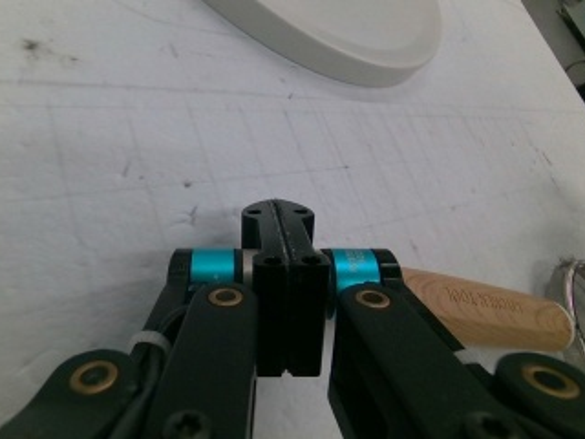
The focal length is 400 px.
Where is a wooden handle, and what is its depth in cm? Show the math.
Position in the image: (492, 315)
Endpoints: (478, 345), (491, 288)
Apparent size = sqrt((491 - 478)**2 + (345 - 288)**2) = 58 px
Physical size ~ 1.8 cm
Depth = focal length * physical size / apparent size = 400 * 1.8 / 58 = 12.4 cm
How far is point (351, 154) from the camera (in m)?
0.153
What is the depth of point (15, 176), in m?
0.087
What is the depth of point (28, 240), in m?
0.083
